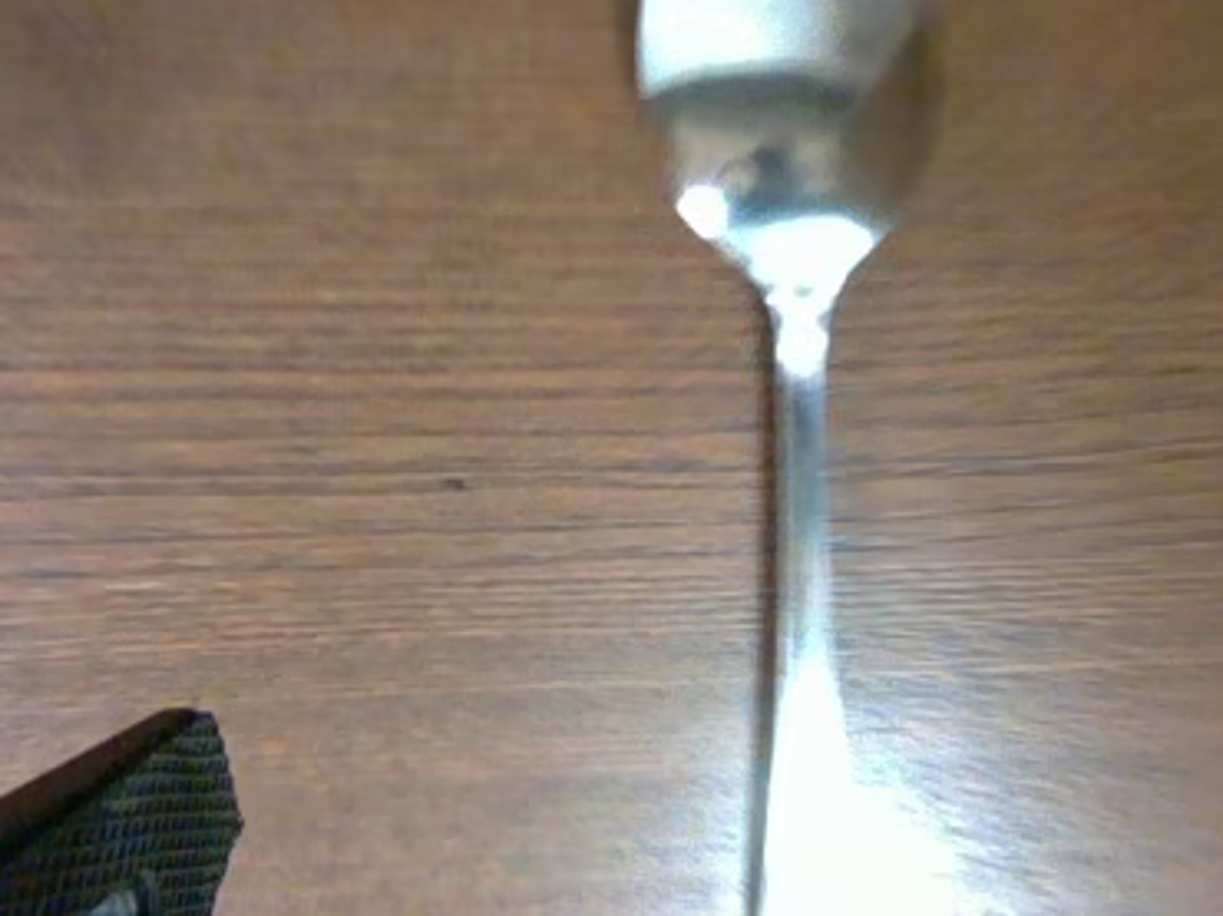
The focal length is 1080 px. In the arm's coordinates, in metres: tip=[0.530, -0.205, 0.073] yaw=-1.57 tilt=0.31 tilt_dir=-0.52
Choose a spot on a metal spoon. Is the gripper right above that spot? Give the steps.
Metal spoon: pixel (781, 8)
Where the gripper would land: (655, 516)
Offset right in the picture ~ 0.018 m
Offset up in the picture ~ 0.077 m
Picture right, in the arm's axes = (cos(yaw), sin(yaw)) = (cos(-1.57), sin(-1.57)) = (0.001, -1.000)
Picture up, in the arm's axes = (-sin(yaw), cos(yaw)) = (1.000, 0.001)
Move = offset right * picture right + offset up * picture up = 0.018 * (0.001, -1.000) + 0.077 * (1.000, 0.001) = (0.077, -0.018) m
Goal = tip + move = (0.530, -0.205) + (0.077, -0.018) = (0.607, -0.223) m
Distance to move = sqrt(0.077**2 + (-0.018)**2) = 0.079 m
Lined up (within 0.02 m)? 0.079 >= 0.02, so no
